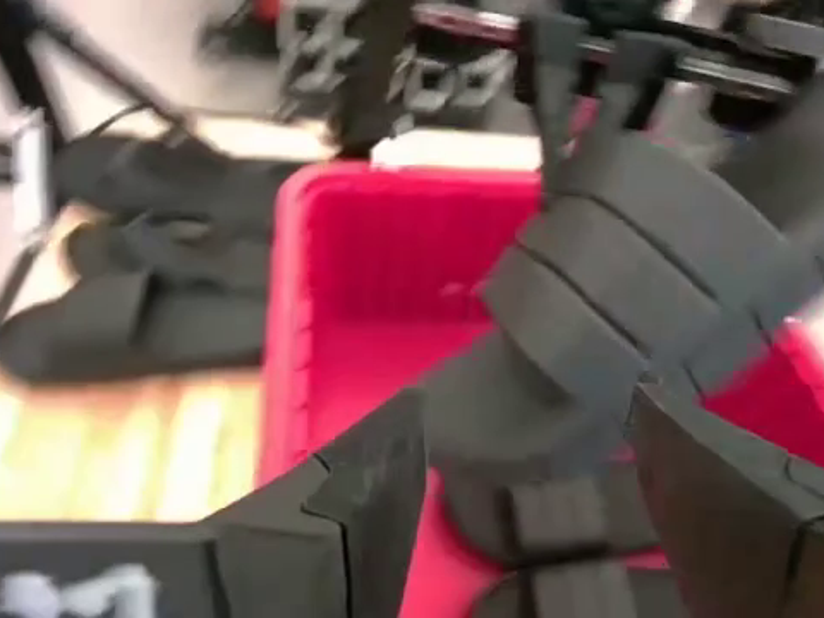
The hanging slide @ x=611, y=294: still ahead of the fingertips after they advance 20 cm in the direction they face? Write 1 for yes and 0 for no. 0
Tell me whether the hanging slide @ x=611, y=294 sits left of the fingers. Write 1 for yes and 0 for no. 0
